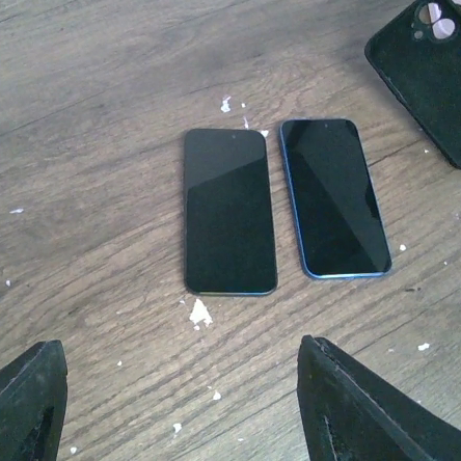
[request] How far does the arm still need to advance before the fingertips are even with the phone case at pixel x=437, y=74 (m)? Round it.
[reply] 0.30 m
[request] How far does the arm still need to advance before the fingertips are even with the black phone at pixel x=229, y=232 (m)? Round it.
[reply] 0.22 m
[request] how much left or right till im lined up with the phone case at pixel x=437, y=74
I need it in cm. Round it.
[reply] 23 cm to the right
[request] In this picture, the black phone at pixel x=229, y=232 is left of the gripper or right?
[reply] right
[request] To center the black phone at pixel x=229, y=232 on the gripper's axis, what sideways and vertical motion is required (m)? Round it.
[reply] 0.04 m to the right, then 0.08 m down
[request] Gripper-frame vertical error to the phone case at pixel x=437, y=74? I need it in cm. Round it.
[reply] 4 cm up
